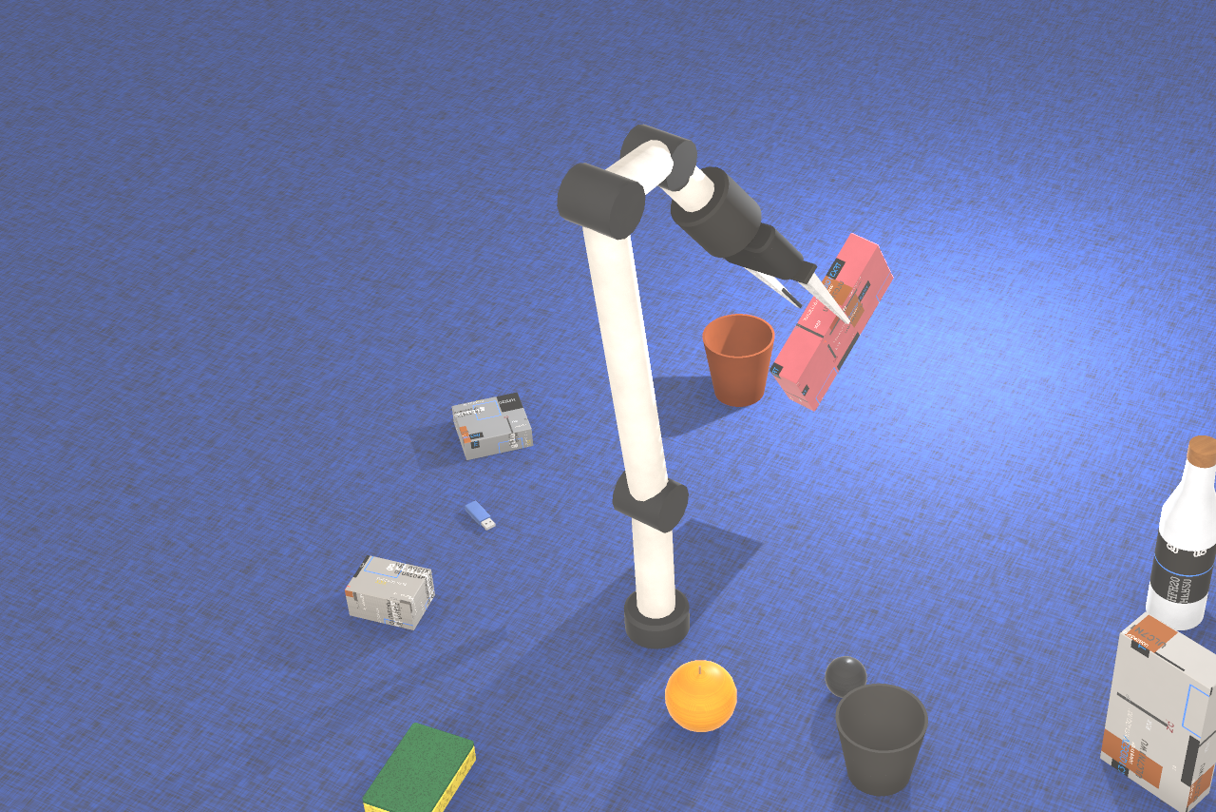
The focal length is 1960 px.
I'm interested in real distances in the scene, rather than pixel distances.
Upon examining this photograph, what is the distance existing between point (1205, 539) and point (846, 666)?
1.256ft

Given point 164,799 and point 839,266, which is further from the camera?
point 839,266

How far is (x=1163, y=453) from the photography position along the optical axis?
228.2 cm

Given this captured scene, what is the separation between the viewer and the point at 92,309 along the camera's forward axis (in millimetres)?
2619

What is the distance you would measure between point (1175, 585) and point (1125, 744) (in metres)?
0.210

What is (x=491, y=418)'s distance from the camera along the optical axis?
2.353m

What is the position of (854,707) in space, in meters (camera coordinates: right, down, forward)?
(0.242, 0.296, 1.928)

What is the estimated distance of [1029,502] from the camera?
2.230m

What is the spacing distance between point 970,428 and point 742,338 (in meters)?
0.296

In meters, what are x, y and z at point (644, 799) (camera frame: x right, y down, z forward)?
(0.036, 0.386, 1.931)

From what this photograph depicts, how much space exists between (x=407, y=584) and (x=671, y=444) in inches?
15.48

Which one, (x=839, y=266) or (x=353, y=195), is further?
(x=353, y=195)

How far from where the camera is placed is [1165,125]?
2824mm

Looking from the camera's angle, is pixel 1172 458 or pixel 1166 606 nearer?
pixel 1166 606

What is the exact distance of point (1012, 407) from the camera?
2.360 metres

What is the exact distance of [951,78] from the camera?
2.959 m

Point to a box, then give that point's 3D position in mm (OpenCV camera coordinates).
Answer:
(492, 426), at (-138, 24, 2342)

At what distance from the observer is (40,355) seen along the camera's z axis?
2547 millimetres
